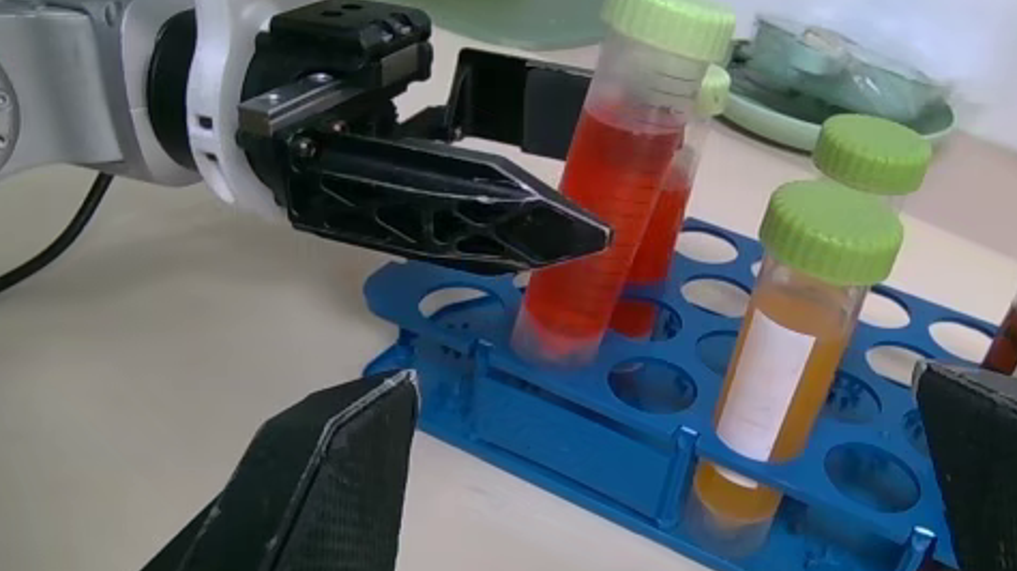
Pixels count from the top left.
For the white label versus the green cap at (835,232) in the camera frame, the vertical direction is down.
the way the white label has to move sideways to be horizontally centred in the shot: left.
